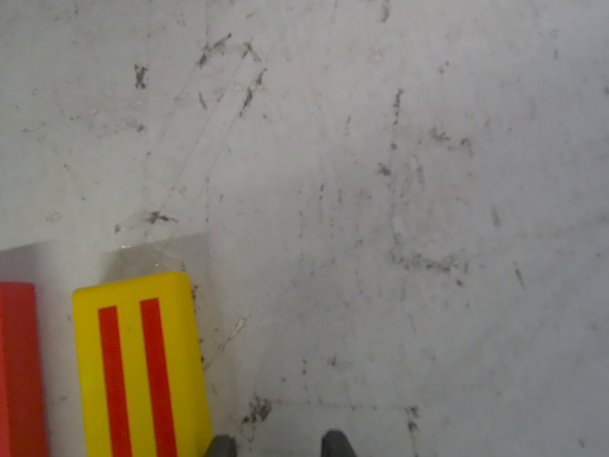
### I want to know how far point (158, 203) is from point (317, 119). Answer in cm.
The distance is about 5.3 cm.

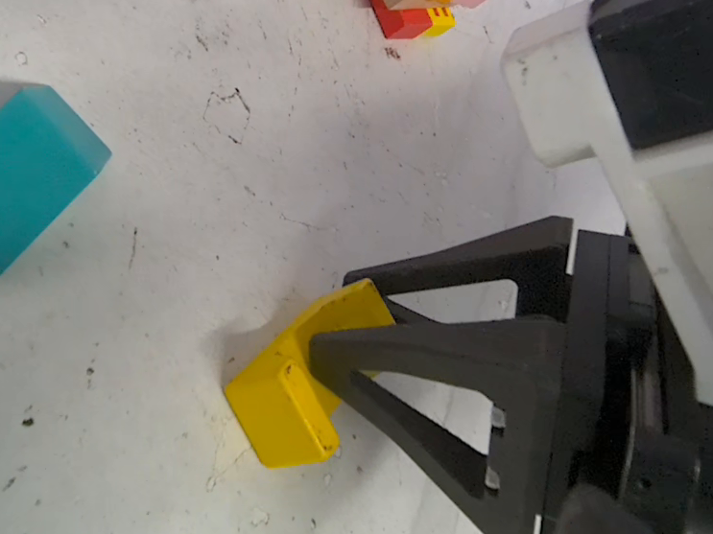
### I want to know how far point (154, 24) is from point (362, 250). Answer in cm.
The distance is about 12.4 cm.

